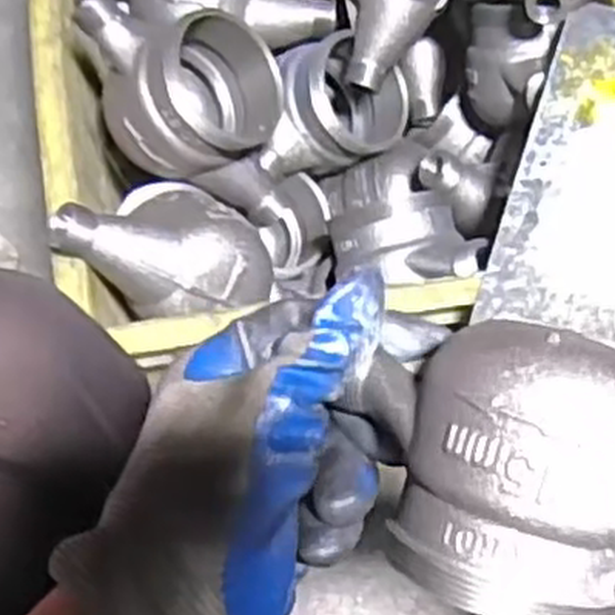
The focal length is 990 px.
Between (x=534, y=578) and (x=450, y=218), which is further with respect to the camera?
(x=450, y=218)

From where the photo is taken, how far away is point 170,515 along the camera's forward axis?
279 mm

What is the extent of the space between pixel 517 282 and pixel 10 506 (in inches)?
11.09

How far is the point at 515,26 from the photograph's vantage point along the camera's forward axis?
61.1cm

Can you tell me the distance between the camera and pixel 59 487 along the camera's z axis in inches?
14.74

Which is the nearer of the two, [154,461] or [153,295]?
[154,461]

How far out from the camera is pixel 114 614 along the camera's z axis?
26.5 centimetres

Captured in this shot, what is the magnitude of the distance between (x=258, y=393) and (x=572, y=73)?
364 mm

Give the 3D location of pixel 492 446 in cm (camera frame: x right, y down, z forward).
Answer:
(5.2, 3.9, 27.3)

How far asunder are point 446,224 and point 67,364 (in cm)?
27.4

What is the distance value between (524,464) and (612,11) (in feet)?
1.329

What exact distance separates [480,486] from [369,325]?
0.229ft

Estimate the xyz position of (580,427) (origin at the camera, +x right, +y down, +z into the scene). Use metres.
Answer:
(0.076, 0.033, 0.271)

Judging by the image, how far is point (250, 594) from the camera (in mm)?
290

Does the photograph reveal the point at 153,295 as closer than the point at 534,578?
No

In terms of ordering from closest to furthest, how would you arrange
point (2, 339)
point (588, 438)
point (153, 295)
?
1. point (588, 438)
2. point (2, 339)
3. point (153, 295)

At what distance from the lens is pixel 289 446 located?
0.293 m

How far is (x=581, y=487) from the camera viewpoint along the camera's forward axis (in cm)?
27.0

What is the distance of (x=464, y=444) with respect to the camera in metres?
0.278

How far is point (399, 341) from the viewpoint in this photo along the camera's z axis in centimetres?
34.5

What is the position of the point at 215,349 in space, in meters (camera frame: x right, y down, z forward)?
(-0.030, 0.014, 0.328)

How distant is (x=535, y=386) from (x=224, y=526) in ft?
0.314

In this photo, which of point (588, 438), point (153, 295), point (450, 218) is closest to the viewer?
point (588, 438)
